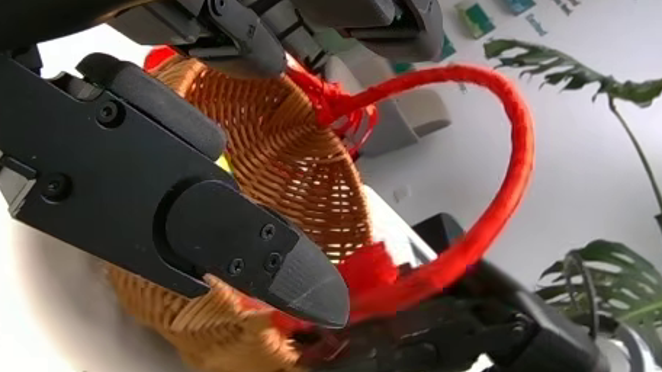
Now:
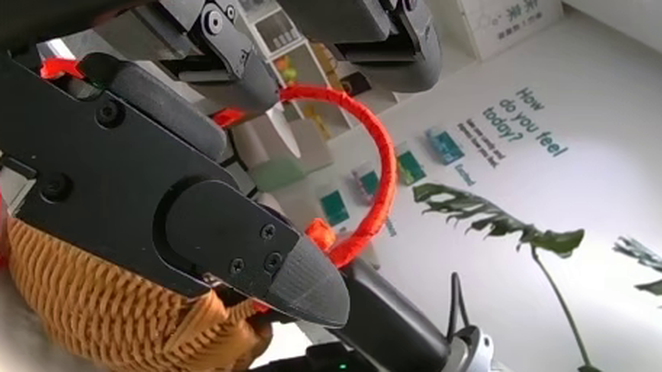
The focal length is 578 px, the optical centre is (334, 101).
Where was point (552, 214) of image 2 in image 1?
[631, 59]
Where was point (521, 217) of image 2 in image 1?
[599, 68]
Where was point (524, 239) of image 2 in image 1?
[602, 90]
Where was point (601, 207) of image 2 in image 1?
out of view
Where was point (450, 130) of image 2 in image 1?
out of view
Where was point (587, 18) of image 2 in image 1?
out of view
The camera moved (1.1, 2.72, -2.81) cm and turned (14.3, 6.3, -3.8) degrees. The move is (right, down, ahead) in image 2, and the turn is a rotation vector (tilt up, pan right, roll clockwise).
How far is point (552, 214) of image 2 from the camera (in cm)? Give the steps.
In image 1: (631, 59)
Lens distortion: small
Without the rotation = (631, 59) rotated by (-14.3, -6.3, 3.8) degrees = (556, 220)
Disparity in y = 220 - 214 = 6 px, too small to triangulate
Depth: about 302.3 cm
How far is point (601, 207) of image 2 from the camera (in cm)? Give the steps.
In image 1: out of view, so can't triangulate
Depth: about 291.6 cm
